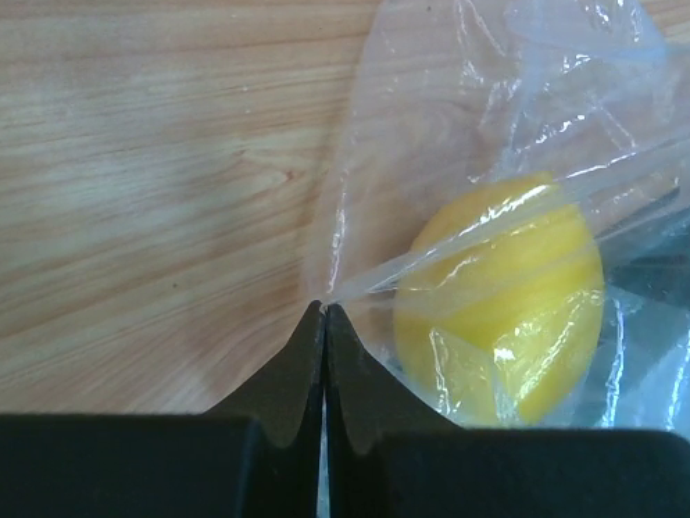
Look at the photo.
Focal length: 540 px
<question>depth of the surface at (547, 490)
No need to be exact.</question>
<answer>3 cm</answer>
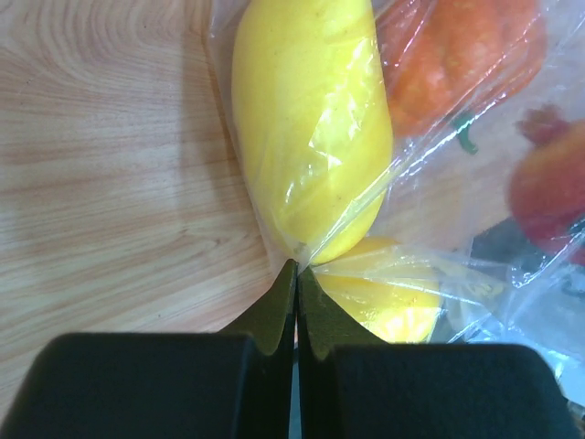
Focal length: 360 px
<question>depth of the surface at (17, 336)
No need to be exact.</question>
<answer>12 cm</answer>
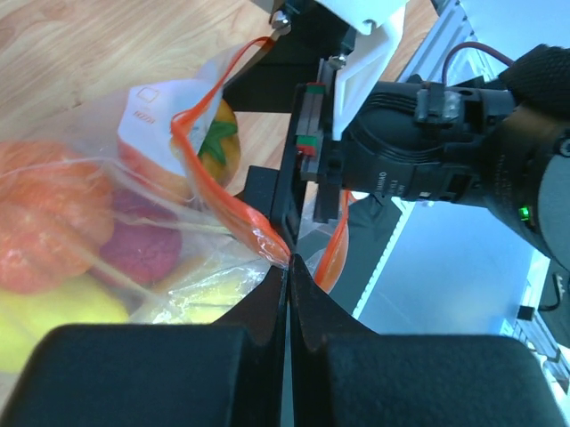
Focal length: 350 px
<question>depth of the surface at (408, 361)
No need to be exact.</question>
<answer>3 cm</answer>
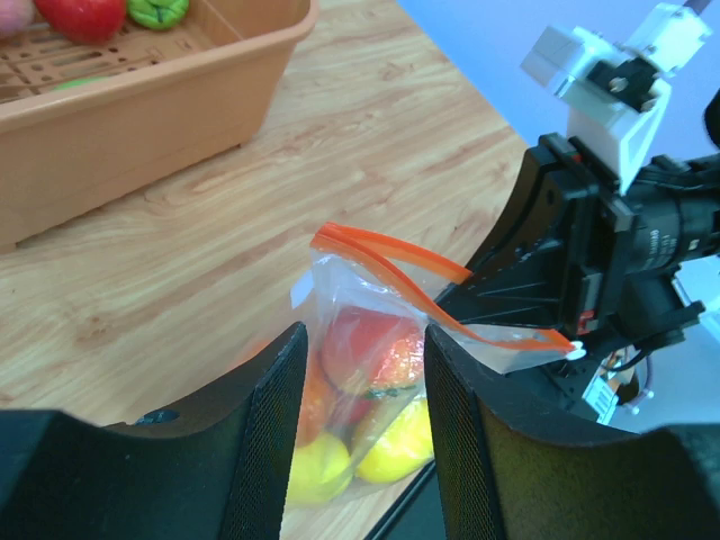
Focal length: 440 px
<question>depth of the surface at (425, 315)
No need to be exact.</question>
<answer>24 cm</answer>
